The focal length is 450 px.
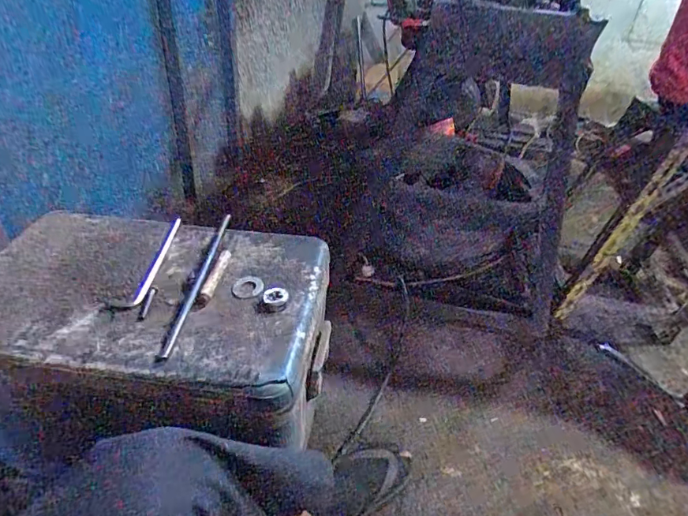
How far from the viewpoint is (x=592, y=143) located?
103.7 centimetres

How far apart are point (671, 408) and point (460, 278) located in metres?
0.526

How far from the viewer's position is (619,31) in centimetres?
202.4

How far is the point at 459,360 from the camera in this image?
1016 millimetres

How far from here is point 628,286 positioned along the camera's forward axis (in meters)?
1.130

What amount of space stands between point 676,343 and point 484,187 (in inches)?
24.40

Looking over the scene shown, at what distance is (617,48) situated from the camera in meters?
2.067

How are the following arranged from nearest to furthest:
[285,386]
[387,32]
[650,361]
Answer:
1. [285,386]
2. [650,361]
3. [387,32]

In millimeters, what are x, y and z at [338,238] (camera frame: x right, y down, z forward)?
(-14, -47, 1093)

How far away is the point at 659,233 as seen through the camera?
3.589 feet

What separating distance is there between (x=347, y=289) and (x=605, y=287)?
652mm

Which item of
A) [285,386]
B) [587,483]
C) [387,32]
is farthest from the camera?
[387,32]

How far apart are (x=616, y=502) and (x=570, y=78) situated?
78.6 cm

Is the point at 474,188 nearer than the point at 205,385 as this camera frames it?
No

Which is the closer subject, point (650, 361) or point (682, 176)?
point (682, 176)

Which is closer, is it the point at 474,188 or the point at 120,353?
the point at 120,353

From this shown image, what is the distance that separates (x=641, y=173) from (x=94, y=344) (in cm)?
110.1

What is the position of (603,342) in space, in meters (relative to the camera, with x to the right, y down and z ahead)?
(0.654, 0.213, 1.136)

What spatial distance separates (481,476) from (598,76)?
212.2 cm

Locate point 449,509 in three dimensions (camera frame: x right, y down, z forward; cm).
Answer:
(18.1, 43.2, 77.6)

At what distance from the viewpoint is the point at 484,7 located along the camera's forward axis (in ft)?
2.594

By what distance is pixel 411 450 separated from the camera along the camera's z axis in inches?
33.28

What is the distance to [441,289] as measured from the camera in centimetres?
113.6
